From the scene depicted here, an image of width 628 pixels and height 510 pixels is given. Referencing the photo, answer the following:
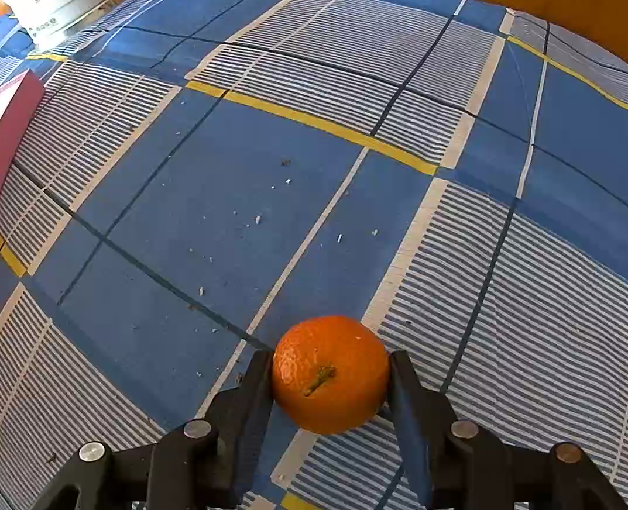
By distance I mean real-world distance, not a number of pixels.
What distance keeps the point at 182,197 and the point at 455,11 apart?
0.246 metres

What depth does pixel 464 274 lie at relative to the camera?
0.462ft

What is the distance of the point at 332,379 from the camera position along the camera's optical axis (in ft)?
0.325

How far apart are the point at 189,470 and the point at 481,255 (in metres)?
0.135

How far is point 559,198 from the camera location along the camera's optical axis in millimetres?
151

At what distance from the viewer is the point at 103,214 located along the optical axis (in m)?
0.171

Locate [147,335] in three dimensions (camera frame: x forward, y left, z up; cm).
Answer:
(14.2, 7.2, -3.4)

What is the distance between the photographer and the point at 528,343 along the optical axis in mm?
127

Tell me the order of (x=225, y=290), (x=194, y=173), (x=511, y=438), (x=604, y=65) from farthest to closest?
(x=604, y=65) > (x=194, y=173) > (x=225, y=290) > (x=511, y=438)

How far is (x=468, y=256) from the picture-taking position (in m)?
0.144

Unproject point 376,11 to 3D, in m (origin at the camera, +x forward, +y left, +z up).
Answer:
(0.227, -0.046, 0.187)

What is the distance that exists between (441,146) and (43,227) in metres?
0.230

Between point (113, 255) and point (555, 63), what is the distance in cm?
31.6

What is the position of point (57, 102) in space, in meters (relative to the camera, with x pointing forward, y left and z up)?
(0.223, 0.215, 0.128)

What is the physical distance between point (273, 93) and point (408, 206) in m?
0.106

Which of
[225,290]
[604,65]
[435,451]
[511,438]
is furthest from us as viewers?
[604,65]

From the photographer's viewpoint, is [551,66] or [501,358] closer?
[501,358]

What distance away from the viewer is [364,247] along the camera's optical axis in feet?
0.494

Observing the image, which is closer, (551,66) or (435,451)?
(435,451)

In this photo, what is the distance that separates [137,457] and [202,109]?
188mm

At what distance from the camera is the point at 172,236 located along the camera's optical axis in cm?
16.1

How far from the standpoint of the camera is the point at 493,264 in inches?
5.56

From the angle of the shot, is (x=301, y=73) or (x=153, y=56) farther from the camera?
(x=153, y=56)
